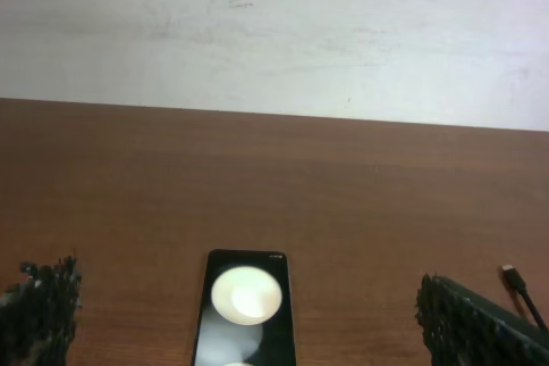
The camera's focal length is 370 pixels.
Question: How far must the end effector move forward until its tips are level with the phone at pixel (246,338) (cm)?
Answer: The phone at pixel (246,338): 11 centimetres.

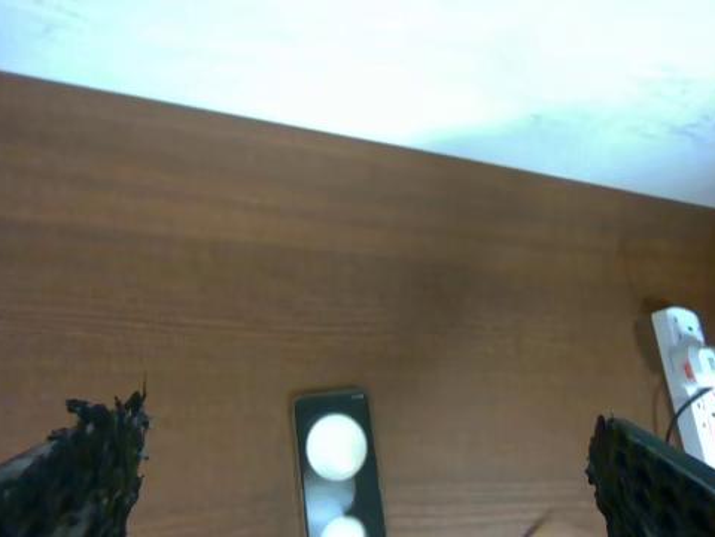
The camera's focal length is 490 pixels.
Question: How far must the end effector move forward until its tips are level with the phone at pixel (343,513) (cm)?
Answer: The phone at pixel (343,513): 21 centimetres.

